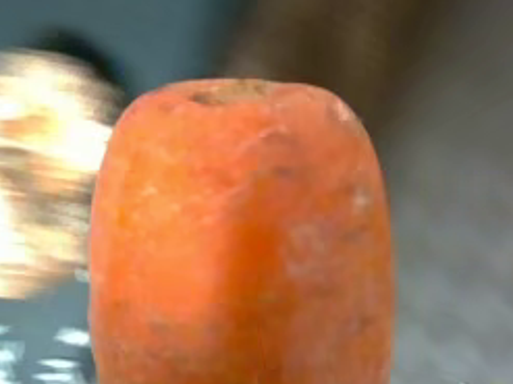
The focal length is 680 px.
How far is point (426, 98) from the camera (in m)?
0.18
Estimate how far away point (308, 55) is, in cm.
18.2
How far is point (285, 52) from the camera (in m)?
0.18
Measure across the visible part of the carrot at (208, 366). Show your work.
True span ≈ 3.1 cm
Edge pixels: (98, 366), (389, 366)
Span in the image = 389 − 98 = 291 px
